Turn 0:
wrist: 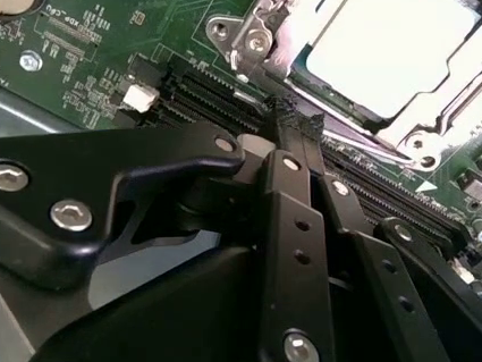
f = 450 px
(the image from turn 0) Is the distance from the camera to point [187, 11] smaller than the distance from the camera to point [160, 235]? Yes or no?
no
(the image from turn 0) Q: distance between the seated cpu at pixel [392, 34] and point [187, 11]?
about 6.7 cm
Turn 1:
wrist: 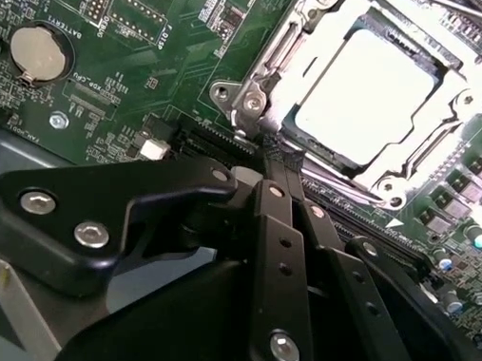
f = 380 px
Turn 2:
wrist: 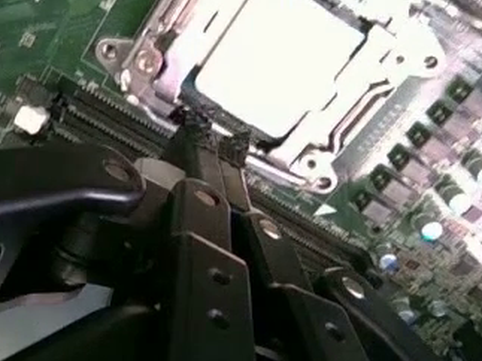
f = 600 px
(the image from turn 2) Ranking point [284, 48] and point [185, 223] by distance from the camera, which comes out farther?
point [284, 48]
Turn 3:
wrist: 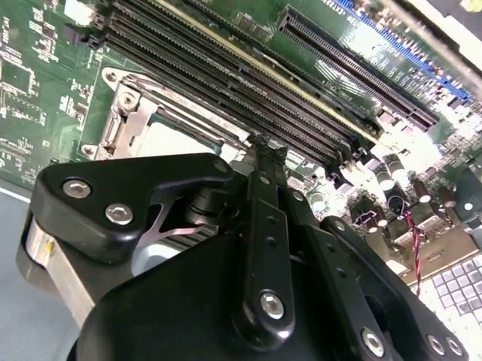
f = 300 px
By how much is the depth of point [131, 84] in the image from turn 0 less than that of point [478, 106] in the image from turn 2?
7.0 cm
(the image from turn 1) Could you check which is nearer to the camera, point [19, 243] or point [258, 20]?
point [19, 243]
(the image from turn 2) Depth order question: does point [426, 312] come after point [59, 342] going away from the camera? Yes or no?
yes
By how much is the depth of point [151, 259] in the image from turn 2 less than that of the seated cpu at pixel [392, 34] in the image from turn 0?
3.3 cm
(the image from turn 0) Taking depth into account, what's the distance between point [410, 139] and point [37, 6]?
about 13.6 cm
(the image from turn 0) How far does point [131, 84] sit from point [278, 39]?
about 5.0 cm
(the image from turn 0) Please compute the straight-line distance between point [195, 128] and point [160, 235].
about 2.7 cm
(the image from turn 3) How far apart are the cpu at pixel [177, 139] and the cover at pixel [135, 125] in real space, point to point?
about 2.4 cm
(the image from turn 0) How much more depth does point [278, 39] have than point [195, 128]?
about 3.1 cm
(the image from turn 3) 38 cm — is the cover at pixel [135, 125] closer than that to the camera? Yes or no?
yes
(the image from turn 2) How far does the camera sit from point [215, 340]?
about 7.7 cm
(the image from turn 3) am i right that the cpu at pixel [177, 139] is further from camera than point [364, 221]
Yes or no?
no
